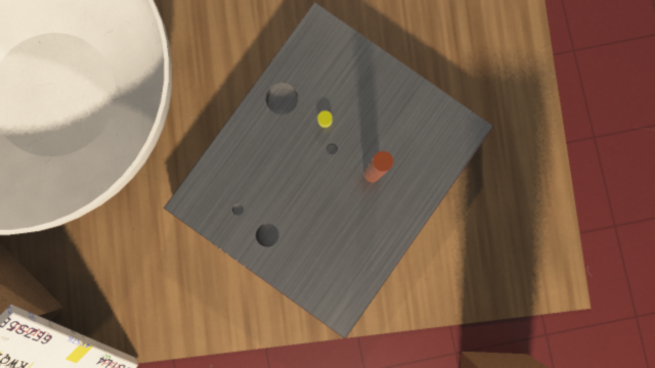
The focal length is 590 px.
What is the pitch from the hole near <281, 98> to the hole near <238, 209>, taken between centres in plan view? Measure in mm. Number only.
59
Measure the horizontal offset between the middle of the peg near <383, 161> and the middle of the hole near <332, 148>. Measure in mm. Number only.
23
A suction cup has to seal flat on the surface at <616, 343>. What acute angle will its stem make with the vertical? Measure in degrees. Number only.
0
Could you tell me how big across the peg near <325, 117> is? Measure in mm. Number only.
7
